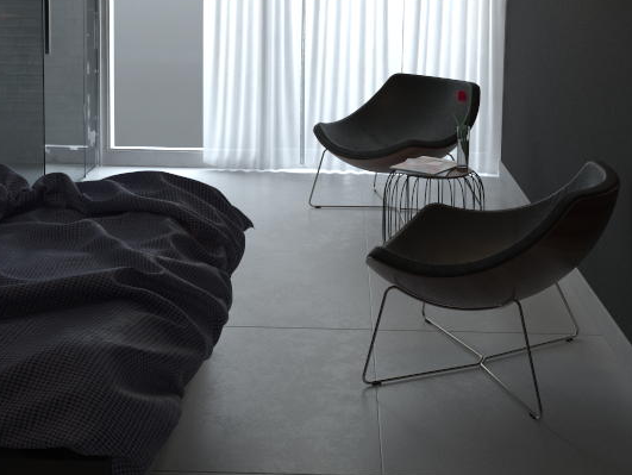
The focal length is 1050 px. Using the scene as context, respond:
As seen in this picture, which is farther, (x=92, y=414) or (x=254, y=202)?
(x=254, y=202)

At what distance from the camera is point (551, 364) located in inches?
146

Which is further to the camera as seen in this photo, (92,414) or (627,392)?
(627,392)

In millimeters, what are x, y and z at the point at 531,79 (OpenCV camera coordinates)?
(1129, -822, 5436)

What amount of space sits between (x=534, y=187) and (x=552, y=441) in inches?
93.7

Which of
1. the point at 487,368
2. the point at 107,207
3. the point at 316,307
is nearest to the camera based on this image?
the point at 107,207

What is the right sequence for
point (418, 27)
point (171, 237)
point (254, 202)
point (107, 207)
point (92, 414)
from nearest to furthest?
point (92, 414), point (171, 237), point (107, 207), point (254, 202), point (418, 27)

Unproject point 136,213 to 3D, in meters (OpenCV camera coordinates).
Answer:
(-0.55, -0.08, 3.27)

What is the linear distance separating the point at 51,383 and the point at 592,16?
2677 mm

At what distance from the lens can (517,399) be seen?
3.42 meters

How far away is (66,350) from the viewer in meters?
2.41

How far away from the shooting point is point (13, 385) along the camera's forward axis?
93.4 inches

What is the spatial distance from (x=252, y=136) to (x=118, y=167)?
0.87 meters

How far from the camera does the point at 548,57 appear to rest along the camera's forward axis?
4988 millimetres

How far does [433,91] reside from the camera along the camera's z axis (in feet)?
19.1

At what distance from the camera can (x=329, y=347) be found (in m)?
3.84

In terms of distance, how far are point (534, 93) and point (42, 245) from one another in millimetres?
3015

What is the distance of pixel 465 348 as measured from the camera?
3844 mm

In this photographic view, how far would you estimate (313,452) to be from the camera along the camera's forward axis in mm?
3089

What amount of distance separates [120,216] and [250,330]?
0.90 m

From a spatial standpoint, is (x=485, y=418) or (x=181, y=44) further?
(x=181, y=44)

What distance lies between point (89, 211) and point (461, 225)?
1.37 m

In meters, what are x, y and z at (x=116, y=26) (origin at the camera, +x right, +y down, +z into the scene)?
(-1.25, -1.31, 6.47)
